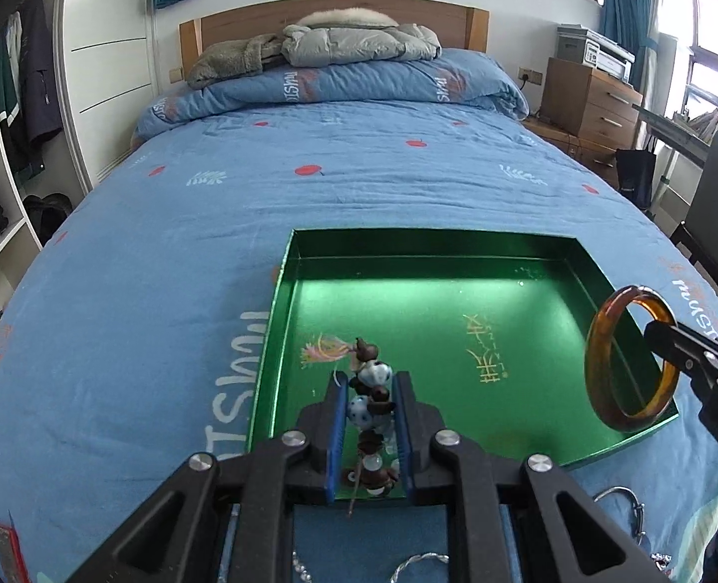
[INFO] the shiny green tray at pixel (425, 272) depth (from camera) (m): 0.274
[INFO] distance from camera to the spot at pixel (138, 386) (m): 0.188
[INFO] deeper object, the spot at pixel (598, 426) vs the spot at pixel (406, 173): spot at pixel (406, 173)
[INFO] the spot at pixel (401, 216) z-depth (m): 0.348
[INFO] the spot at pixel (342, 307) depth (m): 0.245
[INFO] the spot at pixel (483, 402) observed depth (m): 0.183
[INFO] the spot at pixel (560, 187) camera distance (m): 0.466
